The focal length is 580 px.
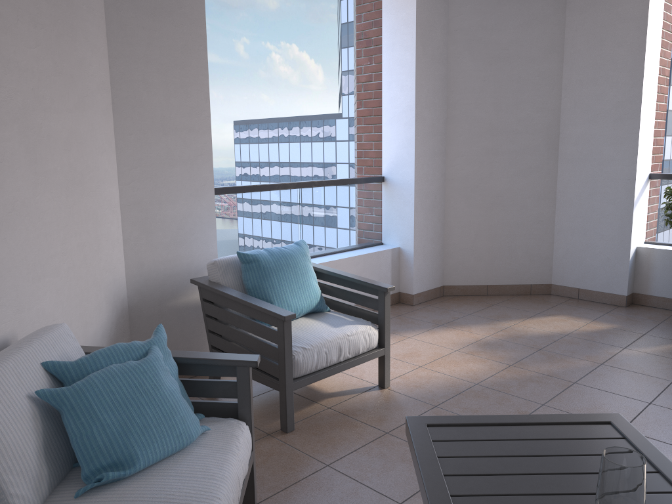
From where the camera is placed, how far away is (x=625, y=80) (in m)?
4.65

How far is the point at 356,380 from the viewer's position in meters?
3.43

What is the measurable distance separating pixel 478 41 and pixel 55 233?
12.8 ft

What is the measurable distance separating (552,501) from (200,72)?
2.80 metres

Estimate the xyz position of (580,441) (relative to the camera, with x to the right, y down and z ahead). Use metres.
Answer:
(0.74, 0.57, 1.76)

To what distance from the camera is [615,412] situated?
2.97 metres

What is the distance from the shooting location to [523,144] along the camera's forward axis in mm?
5094

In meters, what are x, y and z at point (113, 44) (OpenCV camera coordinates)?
(-1.13, -1.05, 2.94)

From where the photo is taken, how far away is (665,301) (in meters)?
4.80

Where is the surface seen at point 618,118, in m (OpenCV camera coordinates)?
(2.29, -1.08, 4.72)

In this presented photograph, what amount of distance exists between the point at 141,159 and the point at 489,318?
9.53 ft

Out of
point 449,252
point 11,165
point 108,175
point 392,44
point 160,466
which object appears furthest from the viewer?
point 449,252

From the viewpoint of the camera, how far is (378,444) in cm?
269

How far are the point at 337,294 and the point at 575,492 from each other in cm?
214

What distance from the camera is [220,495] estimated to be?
1648 millimetres

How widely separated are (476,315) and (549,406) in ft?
5.48

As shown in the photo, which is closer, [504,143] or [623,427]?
[623,427]

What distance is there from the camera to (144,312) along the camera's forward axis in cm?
323

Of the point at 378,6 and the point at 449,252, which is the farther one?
the point at 449,252

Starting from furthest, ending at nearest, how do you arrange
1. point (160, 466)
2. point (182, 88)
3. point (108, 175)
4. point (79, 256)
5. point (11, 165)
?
point (182, 88), point (108, 175), point (79, 256), point (11, 165), point (160, 466)

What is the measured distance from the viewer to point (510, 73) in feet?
16.4

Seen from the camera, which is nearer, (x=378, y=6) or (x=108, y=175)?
(x=108, y=175)

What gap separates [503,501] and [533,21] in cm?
448
